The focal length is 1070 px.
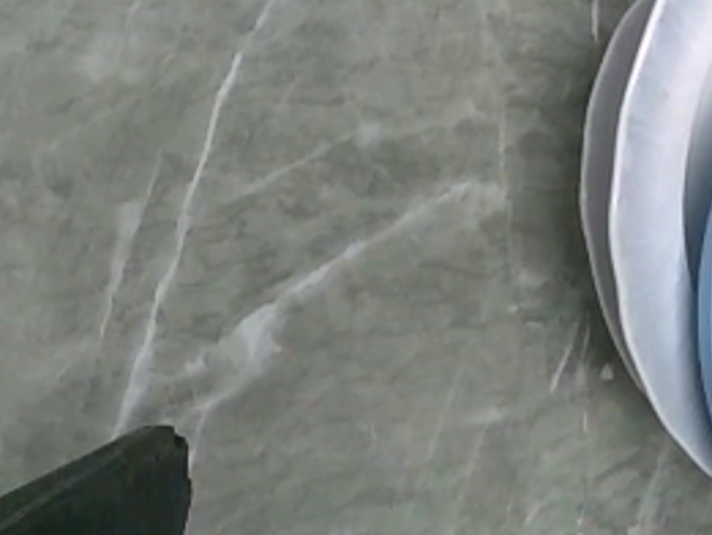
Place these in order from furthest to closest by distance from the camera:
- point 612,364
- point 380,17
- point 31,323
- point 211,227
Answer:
point 612,364
point 380,17
point 211,227
point 31,323

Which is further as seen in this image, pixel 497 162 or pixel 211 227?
pixel 497 162

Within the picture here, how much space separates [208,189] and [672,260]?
0.12 meters

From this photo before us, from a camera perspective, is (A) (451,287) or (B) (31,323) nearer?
(B) (31,323)

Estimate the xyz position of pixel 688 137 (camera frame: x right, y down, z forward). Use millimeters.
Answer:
(91, -36, 284)

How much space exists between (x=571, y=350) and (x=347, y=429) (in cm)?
8.2

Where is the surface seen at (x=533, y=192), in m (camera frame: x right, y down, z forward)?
(0.056, -0.024, 0.335)

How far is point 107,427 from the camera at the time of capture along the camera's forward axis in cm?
27.5

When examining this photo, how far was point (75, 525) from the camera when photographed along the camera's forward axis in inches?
4.68

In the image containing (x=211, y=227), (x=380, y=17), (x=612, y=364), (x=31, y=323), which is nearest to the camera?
(x=31, y=323)

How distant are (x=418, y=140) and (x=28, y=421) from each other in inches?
5.17

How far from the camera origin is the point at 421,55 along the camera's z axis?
0.32 meters

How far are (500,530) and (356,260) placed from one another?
95 millimetres

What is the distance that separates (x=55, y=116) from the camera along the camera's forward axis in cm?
27.4

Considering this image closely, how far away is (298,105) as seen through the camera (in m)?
0.30

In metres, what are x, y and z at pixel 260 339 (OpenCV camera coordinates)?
(-0.025, 0.020, 0.293)

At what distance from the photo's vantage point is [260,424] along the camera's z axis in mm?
292

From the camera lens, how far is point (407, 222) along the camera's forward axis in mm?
315

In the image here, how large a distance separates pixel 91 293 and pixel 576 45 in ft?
0.57

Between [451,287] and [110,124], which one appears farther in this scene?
[451,287]

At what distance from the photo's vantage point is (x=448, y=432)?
1.041 ft

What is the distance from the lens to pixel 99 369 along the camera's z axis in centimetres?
27.5

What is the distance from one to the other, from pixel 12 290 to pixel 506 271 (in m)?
0.14
